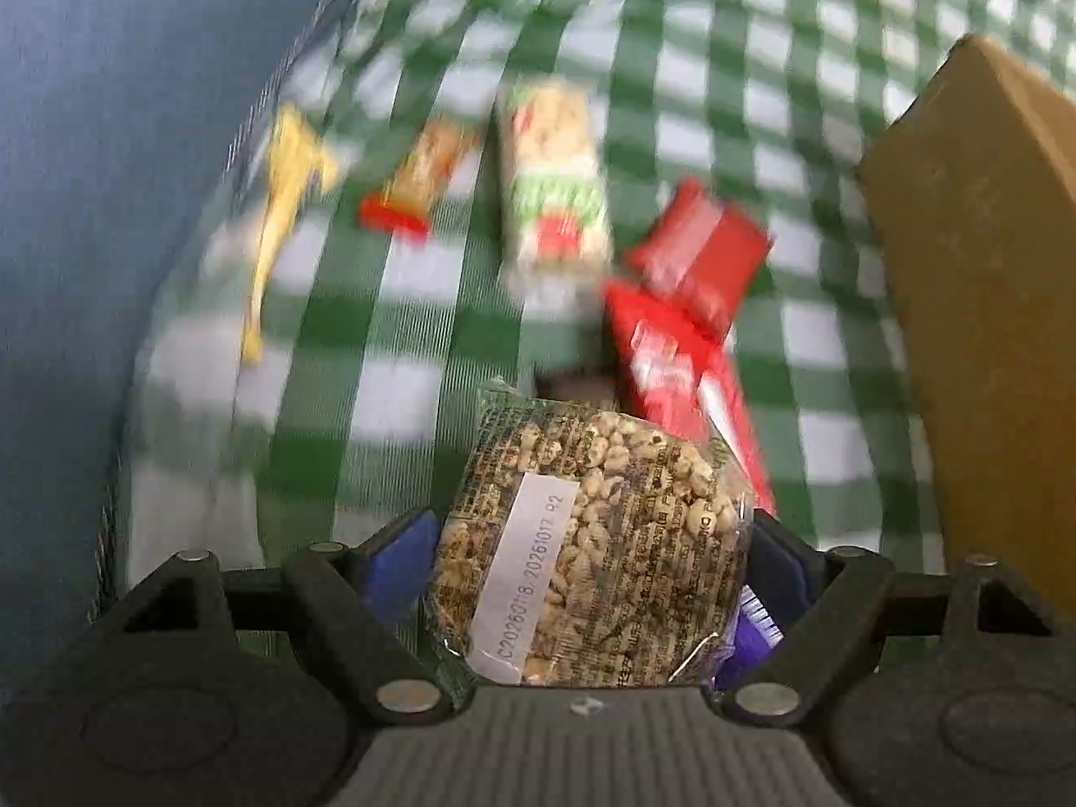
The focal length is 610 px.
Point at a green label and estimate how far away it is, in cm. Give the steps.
Pixel: (556, 193)
Edge pixels: (510, 196), (605, 201)
Size in the image = sqrt((605 - 510)**2 + (201 - 196)**2) = 95 px
Physical size ~ 3.9 cm
Depth = focal length * physical size / size in the image = 610 * 3.9 / 95 = 25.0 cm
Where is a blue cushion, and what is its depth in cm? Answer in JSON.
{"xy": [117, 111], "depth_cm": 11.1}
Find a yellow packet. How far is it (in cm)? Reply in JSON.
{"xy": [285, 209], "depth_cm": 20.3}
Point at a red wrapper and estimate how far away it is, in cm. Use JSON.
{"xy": [704, 250], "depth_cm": 27.1}
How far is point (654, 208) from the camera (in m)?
0.288
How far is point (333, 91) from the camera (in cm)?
25.2
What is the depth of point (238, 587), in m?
0.082
